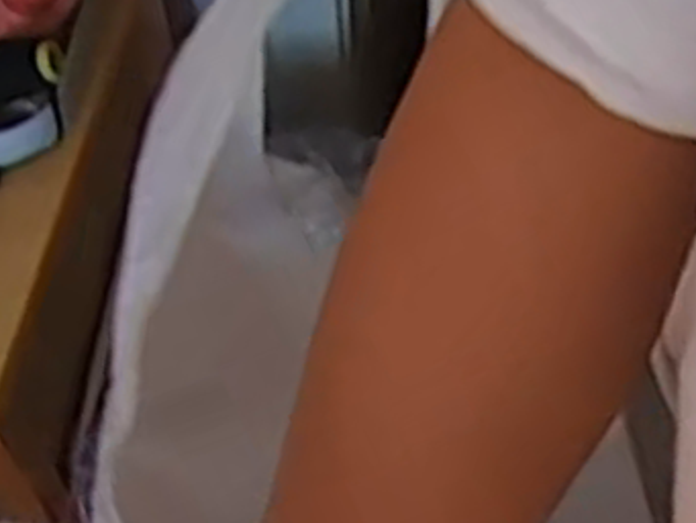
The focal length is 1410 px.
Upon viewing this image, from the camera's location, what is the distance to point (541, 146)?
32.4cm

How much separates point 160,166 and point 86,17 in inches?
20.95

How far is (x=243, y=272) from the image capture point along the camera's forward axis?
44.6cm

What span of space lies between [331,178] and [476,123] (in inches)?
29.82

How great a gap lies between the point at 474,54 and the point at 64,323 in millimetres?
689

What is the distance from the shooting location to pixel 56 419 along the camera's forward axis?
1.00 metres

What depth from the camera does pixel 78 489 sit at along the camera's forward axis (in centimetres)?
100.5

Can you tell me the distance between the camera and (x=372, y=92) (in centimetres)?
111.1

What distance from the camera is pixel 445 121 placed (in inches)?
12.89

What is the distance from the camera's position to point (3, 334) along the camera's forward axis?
83.7 cm

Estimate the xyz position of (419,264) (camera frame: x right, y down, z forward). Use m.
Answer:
(0.016, 0.001, 0.328)

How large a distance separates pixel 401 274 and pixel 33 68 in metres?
0.55

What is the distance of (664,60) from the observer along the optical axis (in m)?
0.30

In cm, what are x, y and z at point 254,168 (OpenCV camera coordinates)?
(-2.9, -2.9, 43.8)

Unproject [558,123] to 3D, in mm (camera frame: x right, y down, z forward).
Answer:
(48, -31, 323)

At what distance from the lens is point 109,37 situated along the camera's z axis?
90.6cm
